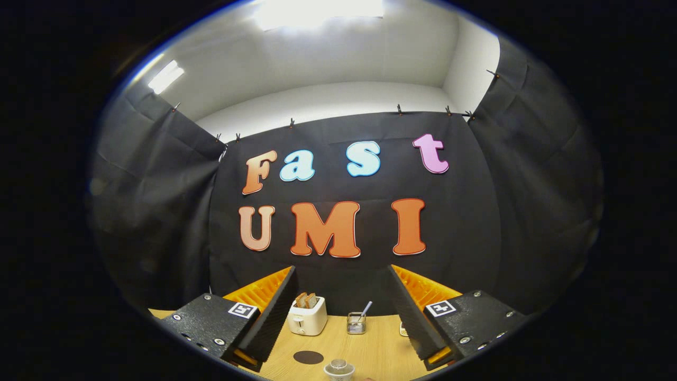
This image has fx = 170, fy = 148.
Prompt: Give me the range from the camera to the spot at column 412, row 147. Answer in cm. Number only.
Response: 87.6

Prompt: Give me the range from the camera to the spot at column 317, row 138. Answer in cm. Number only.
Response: 104.6

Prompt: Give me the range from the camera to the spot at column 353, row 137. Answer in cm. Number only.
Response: 98.3

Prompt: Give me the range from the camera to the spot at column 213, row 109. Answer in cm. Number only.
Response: 185.4

